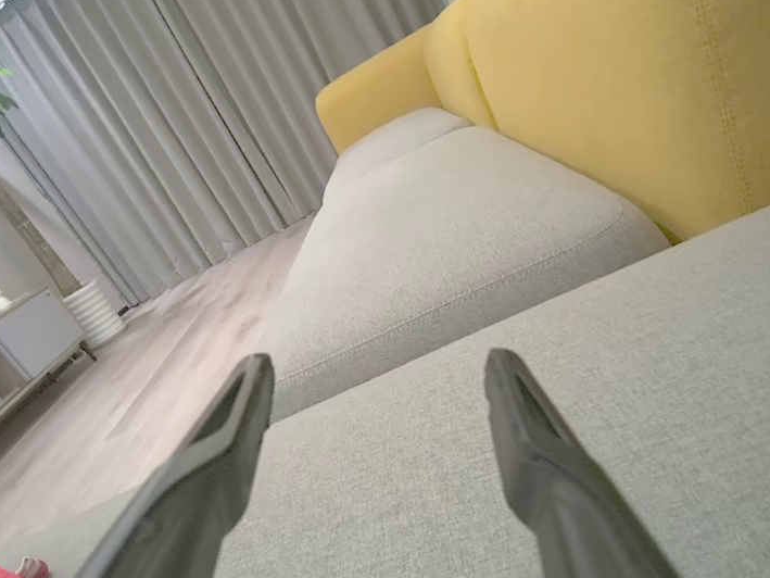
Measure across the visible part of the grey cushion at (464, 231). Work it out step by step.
Physical span ≈ 49.4 cm
Endpoints: (270, 317), (585, 178)
Span in pixels = √((585 − 270)² + (317 − 178)²) = 344 px
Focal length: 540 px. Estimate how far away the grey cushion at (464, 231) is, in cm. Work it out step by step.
Depth = focal length × physical span / span in pixels = 540 × 49.4 / 344 = 77.5 cm
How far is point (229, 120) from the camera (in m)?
3.497
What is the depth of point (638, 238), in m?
0.598
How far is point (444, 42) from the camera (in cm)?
173.0
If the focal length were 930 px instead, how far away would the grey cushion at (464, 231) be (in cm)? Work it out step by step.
Depth = focal length × physical span / span in pixels = 930 × 49.4 / 344 = 133.6 cm
